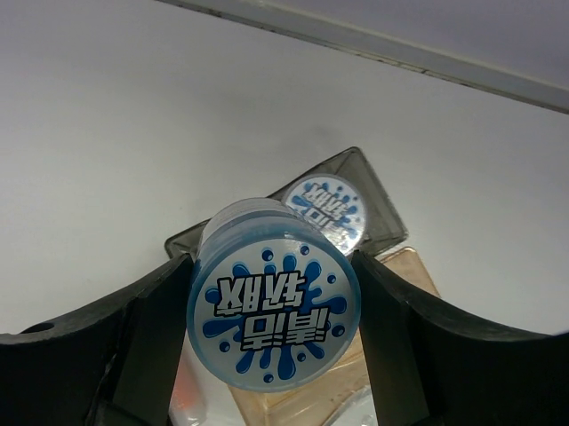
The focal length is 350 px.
Q: Between point 236,368 and point 531,287, what's closest to the camera?
A: point 236,368
Q: distance camera point 11,293
A: 29 cm
Q: What distance separates point 549,174 from the camera?
A: 35 cm
Q: Going by depth from the camera, is point 460,123 the nearer one relative to point 164,275?
A: no
Q: How much distance separates the camera from point 556,322?
A: 32 cm
Q: Please compute the straight-line distance between point 236,368 and point 164,275.
A: 4 cm
